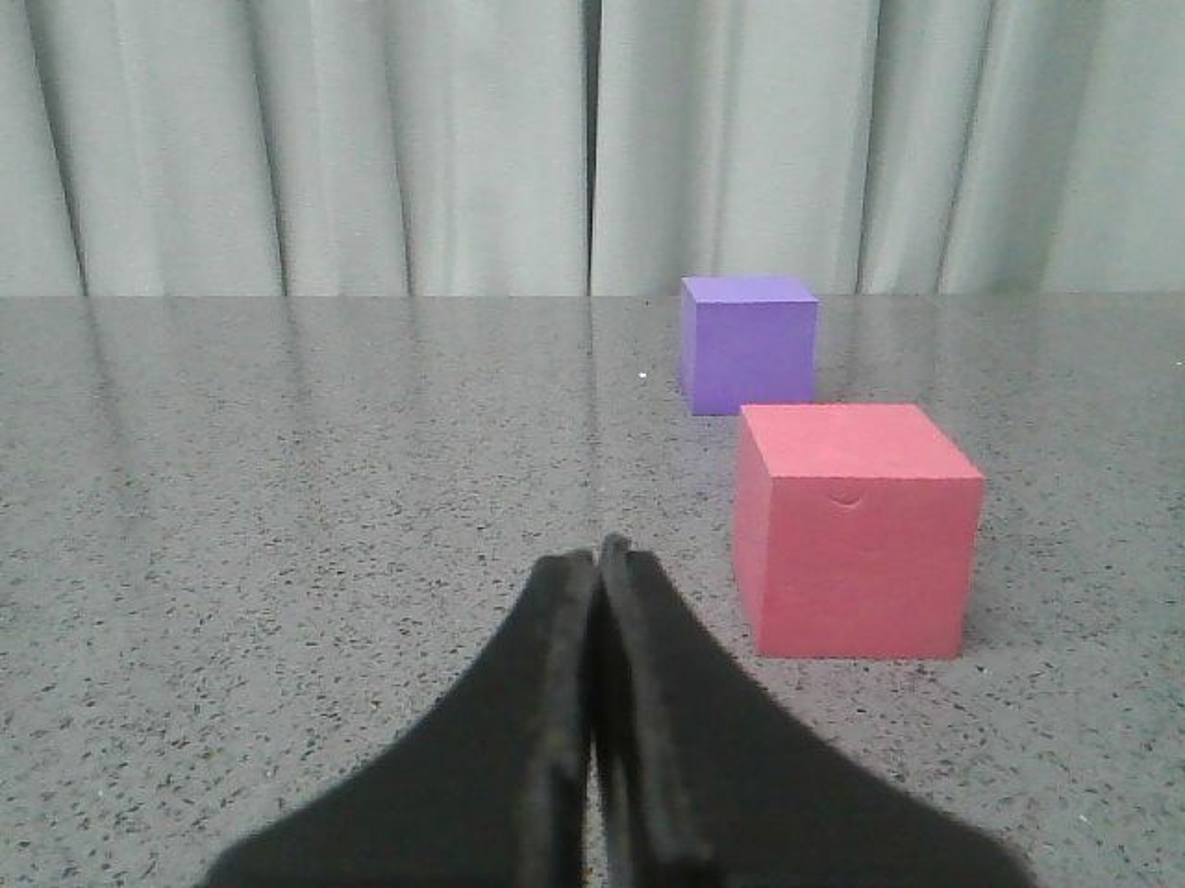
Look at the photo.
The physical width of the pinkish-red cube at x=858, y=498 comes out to 7.4 cm.
